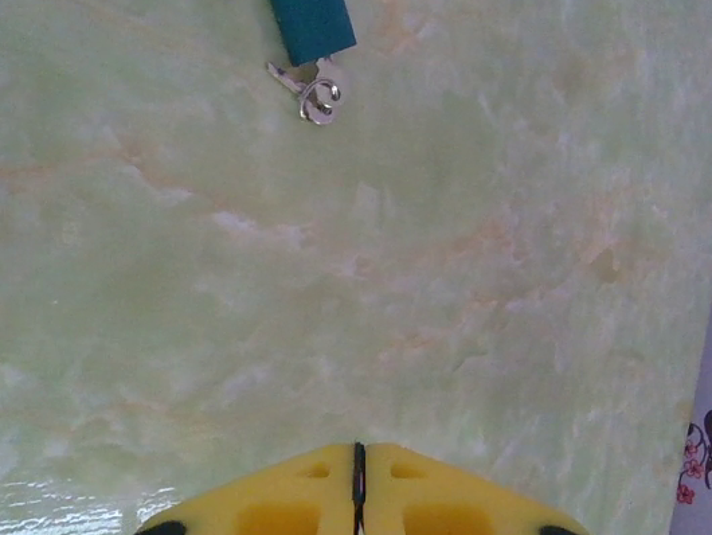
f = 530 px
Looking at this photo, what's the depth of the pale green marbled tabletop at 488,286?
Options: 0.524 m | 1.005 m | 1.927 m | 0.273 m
0.273 m
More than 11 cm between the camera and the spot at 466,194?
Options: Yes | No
Yes
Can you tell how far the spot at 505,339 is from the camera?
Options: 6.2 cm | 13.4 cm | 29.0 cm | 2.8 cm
29.0 cm
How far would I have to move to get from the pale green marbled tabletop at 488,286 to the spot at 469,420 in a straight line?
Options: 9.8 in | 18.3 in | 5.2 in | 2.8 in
2.8 in
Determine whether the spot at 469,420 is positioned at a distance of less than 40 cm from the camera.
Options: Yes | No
Yes
